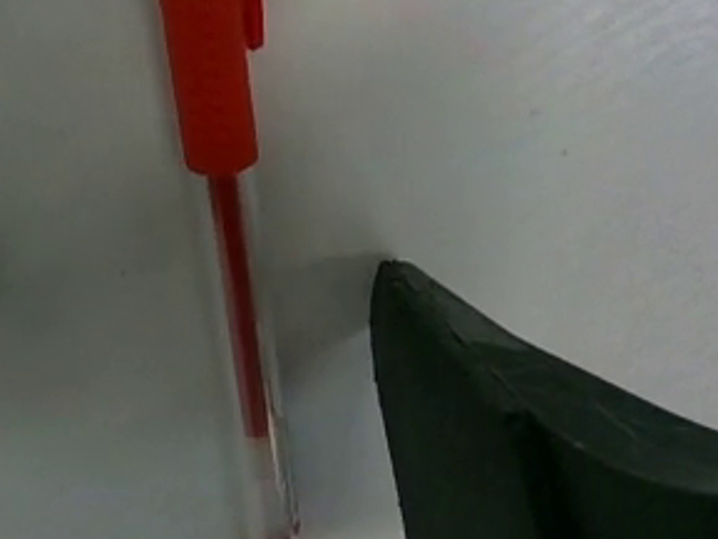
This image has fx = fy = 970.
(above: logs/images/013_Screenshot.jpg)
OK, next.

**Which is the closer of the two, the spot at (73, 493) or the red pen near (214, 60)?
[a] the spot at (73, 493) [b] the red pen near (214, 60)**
b

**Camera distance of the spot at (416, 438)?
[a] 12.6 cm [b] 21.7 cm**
a

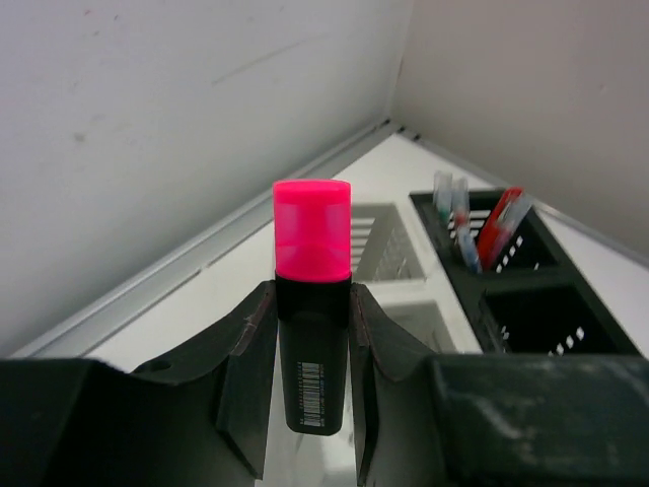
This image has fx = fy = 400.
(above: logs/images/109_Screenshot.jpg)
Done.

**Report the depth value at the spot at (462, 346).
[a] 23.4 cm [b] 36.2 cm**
a

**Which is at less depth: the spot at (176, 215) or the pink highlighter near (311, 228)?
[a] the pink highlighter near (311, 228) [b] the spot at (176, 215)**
a

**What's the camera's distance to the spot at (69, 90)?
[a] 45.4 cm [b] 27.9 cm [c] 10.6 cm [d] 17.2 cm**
b

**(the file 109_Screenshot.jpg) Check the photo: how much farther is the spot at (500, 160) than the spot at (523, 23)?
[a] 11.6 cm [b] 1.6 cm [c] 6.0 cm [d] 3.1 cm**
a

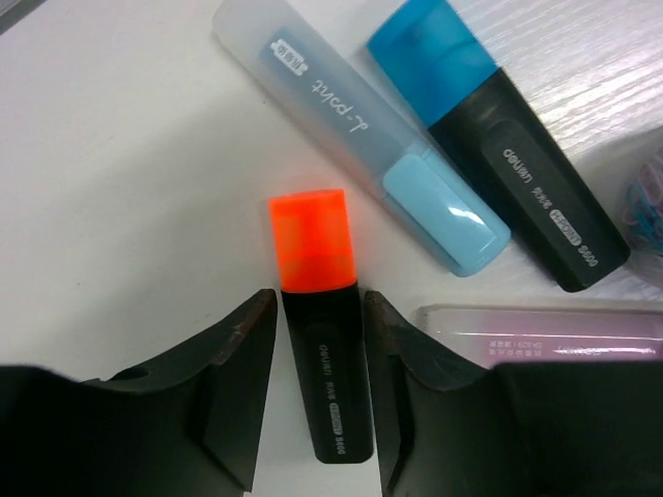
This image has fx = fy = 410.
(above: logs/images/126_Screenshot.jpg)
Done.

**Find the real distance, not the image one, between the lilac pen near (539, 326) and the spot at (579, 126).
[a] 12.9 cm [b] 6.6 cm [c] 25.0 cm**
b

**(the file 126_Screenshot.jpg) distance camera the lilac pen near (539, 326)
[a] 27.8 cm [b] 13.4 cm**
b

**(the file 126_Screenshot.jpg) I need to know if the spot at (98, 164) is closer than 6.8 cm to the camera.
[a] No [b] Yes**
a

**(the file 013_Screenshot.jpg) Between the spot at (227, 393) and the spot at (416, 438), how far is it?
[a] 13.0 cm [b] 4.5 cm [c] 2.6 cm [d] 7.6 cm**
b

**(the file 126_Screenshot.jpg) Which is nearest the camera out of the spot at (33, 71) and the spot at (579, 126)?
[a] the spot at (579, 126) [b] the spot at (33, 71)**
a

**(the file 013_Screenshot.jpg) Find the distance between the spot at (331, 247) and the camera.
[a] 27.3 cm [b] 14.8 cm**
b

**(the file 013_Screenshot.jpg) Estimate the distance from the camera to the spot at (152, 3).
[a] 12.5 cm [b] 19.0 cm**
a

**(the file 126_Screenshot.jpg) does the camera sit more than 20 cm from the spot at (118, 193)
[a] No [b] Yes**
a

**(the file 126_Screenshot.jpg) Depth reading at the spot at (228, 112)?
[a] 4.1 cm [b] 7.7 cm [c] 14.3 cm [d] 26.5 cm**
c

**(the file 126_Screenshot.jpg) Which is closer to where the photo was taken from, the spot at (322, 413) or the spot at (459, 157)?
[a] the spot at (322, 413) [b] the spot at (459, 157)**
b

